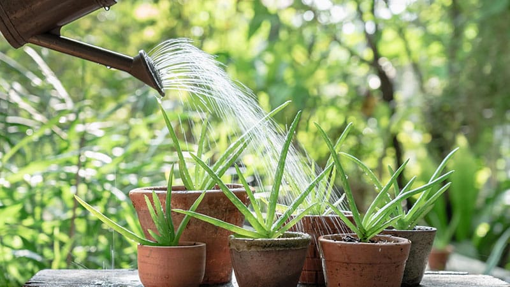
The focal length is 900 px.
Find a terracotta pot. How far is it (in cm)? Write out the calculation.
Pixel: (198, 226)
Edges: (137, 188), (231, 263)
Span in the image = √((231 - 137)² + (263 - 188)²) = 120 px
Physical span ≈ 18.7 cm
Depth = focal length × physical span / span in the image = 900 × 18.7 / 120 = 140.2 cm
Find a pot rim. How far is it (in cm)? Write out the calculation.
Pixel: (183, 189)
Edges: (129, 191), (243, 189)
Span in the image = √((243 - 129)² + (191 - 189)²) = 114 px
Physical span ≈ 18.6 cm
Depth = focal length × physical span / span in the image = 900 × 18.6 / 114 = 146.8 cm
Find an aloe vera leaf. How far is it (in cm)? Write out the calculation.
Pixel: (280, 173)
Edges: (267, 228), (298, 111)
Span in the image = √((298 - 267)² + (228 - 111)²) = 121 px
Physical span ≈ 17.2 cm
Depth = focal length × physical span / span in the image = 900 × 17.2 / 121 = 127.9 cm
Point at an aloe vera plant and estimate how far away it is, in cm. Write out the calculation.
Pixel: (257, 217)
Edges: (174, 211), (331, 166)
Span in the image = √((331 - 174)² + (211 - 166)²) = 163 px
Physical span ≈ 23.4 cm
Depth = focal length × physical span / span in the image = 900 × 23.4 / 163 = 129.2 cm
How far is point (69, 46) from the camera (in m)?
1.310
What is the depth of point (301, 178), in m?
1.440
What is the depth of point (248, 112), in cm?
141.4
